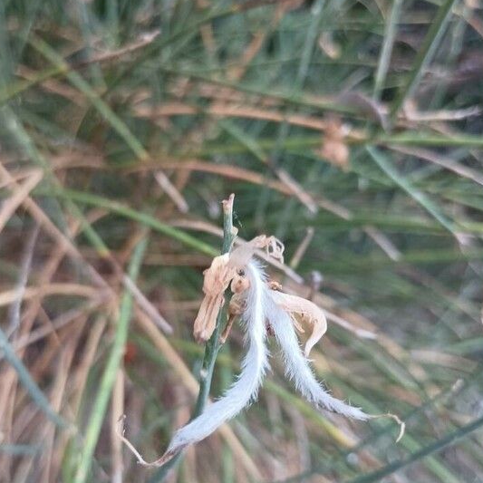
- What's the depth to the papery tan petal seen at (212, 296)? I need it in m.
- 0.208 meters
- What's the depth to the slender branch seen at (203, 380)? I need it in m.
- 0.223 meters
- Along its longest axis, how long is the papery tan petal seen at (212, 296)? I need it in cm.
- 1.9 centimeters
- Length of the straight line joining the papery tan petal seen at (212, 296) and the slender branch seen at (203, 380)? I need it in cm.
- 2.5 centimeters
